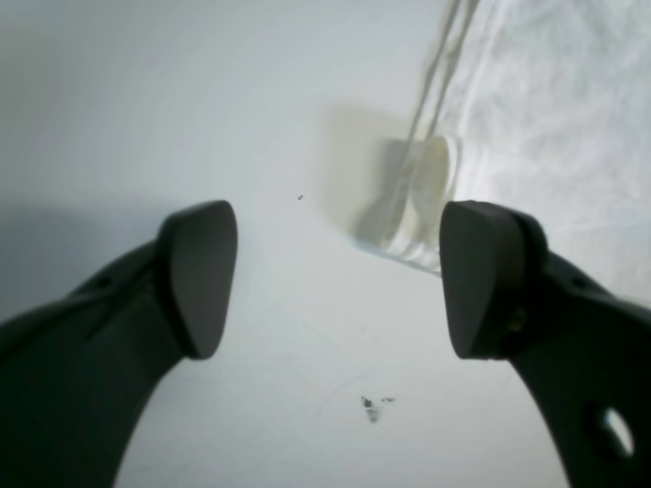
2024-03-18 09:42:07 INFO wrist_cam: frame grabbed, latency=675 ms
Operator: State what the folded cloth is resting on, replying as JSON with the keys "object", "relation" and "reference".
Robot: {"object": "folded cloth", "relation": "on", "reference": "white surface"}
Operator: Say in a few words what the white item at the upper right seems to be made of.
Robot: Soft woven fabric
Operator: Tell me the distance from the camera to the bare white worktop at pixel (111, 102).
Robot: about 227 mm
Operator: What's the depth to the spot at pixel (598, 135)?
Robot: about 229 mm
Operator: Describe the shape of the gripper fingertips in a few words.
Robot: Blocky with rounded corners
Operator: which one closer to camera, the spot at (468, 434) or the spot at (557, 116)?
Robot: the spot at (468, 434)
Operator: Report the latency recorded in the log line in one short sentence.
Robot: The recorded latency is 675 ms.
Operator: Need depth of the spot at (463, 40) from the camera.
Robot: about 238 mm
